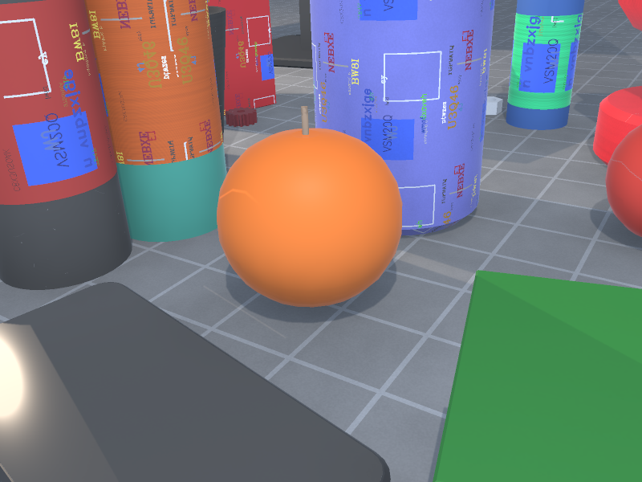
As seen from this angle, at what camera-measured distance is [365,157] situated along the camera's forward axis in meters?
0.22

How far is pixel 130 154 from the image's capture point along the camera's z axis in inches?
11.24

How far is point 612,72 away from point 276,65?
35.3 cm

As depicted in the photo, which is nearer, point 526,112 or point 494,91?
point 526,112

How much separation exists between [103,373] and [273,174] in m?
0.09

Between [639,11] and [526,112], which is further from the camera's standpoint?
[526,112]

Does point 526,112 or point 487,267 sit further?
point 526,112

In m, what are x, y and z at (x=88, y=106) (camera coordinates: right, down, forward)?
(-0.095, -0.055, 0.252)

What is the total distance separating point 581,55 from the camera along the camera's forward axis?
69.0cm

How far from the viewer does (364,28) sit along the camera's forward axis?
0.840 feet

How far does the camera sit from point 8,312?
251 millimetres

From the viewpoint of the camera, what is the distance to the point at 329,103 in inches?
11.16

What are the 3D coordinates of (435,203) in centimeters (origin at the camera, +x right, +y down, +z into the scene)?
(5.3, -1.7, 28.8)

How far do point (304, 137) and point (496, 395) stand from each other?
0.14 m

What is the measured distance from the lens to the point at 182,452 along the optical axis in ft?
0.55

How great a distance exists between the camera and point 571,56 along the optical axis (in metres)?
0.43

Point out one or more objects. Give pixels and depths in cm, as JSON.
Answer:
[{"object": "gear", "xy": [241, 116], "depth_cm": 48.1}]

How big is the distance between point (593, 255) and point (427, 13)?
12.8 cm
